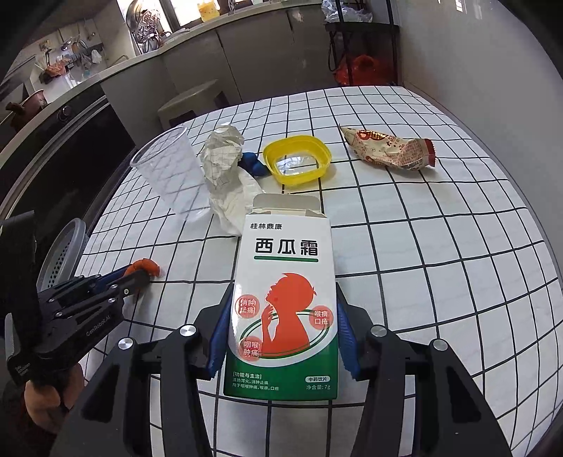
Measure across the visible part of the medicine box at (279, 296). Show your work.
Physical size ~ 4.9 cm
Opposite edges: (233, 295), (335, 299)
Size in pixels = sqrt((335 - 233)**2 + (299 - 295)**2) = 102 px
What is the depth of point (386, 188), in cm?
19.4
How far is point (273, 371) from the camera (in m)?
0.08
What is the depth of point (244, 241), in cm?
11.4
